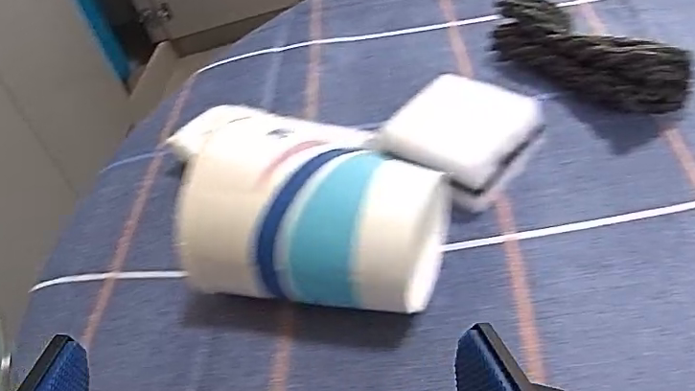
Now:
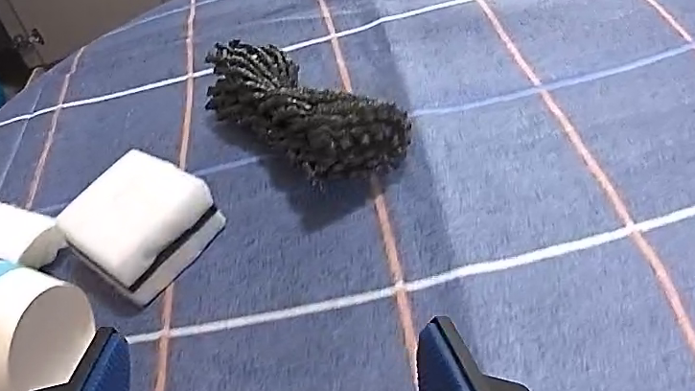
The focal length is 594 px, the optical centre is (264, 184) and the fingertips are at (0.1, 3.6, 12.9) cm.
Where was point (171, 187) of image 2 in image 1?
[506, 104]
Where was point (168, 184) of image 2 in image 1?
[502, 102]
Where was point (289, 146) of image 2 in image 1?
[599, 80]
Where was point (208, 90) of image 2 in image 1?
[490, 33]
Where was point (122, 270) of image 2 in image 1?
[473, 175]
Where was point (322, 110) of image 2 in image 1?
[632, 50]
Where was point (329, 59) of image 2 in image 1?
[582, 21]
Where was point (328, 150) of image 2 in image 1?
[646, 82]
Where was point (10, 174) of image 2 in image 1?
[276, 100]
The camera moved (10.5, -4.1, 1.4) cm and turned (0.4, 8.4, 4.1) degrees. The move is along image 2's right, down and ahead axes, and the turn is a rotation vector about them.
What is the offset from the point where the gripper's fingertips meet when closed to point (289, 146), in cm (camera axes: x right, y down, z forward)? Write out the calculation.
Same point in image 1: (599, 80)
Lens distortion: too large to triangulate
Depth ≈ 24.9 cm
Right of the camera = (x - centre x) * depth / focal length = (289 - 264) * 24.9 / 594 = 1.0 cm
Down from the camera = (y - centre y) * depth / focal length = (146 - 184) * 24.9 / 594 = -1.6 cm
Offset = (right, down, depth) - fingertips = (1.0, -1.6, 24.9) - (0.1, 3.6, 12.9) = (0.9, -5.2, 12.0) cm
Would the fingertips close on that exact spot? no
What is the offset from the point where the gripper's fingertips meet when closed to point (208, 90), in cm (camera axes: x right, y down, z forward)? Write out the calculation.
Same point in image 1: (490, 33)
Lens distortion: too large to triangulate
Depth ≈ 31.1 cm
Right of the camera = (x - centre x) * depth / focal length = (208 - 264) * 31.1 / 594 = -2.9 cm
Down from the camera = (y - centre y) * depth / focal length = (90 - 184) * 31.1 / 594 = -4.9 cm
Offset = (right, down, depth) - fingertips = (-2.9, -4.9, 31.1) - (0.1, 3.6, 12.9) = (-3.0, -8.5, 18.2) cm
Would the fingertips close on that exact spot? no
